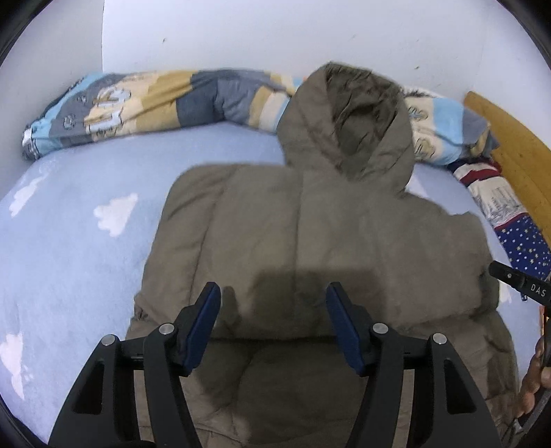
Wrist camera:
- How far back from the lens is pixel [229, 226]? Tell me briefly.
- Roughly 16.4 cm from the viewpoint.
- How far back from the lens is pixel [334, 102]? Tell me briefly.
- Roughly 34.8 cm from the viewpoint.
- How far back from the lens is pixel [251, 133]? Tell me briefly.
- Roughly 46.0 cm from the viewpoint.
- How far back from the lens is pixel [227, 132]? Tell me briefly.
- Roughly 44.8 cm from the viewpoint.
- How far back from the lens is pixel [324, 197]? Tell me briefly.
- Roughly 19.5 cm from the viewpoint.
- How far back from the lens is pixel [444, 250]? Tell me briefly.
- Roughly 18.2 cm from the viewpoint.
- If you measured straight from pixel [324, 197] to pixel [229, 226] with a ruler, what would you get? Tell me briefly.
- Around 9.1 cm, point to point.
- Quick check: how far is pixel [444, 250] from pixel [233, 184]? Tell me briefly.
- Looks like 23.7 cm.
